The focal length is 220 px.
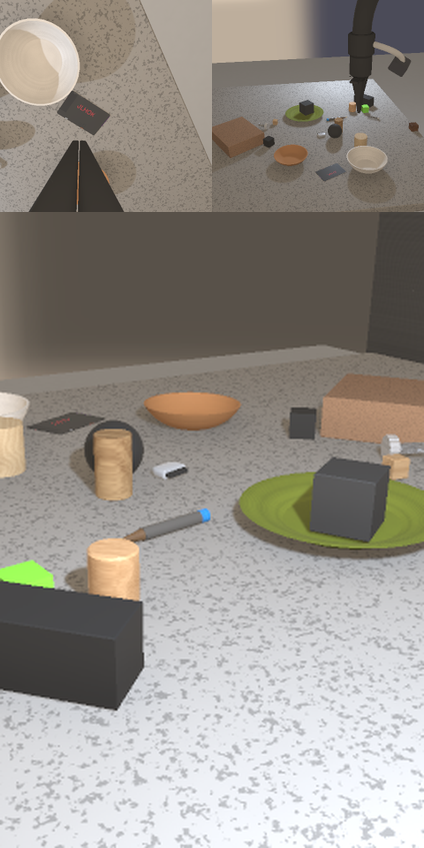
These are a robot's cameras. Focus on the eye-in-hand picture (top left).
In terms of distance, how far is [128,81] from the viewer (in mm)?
387

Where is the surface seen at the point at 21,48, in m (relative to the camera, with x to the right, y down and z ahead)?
(-0.137, -0.094, 0.345)

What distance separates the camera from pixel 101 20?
34.6cm

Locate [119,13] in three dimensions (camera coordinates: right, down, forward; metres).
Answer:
(0.020, -0.139, 0.344)

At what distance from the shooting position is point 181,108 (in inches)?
16.34

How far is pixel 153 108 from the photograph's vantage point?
0.411m

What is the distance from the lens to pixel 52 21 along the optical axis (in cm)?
34.0

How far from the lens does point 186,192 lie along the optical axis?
49.8cm

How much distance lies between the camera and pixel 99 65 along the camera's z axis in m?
0.372

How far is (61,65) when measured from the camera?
1.190 ft

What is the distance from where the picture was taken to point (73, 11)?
0.337m

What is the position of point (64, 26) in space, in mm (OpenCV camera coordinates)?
(-66, -124, 344)
